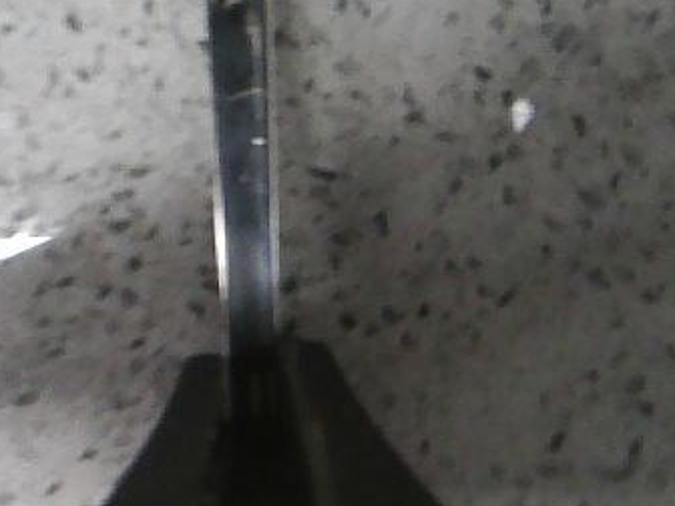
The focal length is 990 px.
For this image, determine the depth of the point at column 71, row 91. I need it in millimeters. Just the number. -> 117
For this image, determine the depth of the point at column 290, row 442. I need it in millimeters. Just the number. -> 93
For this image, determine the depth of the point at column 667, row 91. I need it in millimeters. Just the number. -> 121
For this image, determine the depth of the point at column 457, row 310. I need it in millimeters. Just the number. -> 127
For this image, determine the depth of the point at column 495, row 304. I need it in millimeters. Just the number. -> 127
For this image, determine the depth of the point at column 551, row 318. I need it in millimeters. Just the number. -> 128
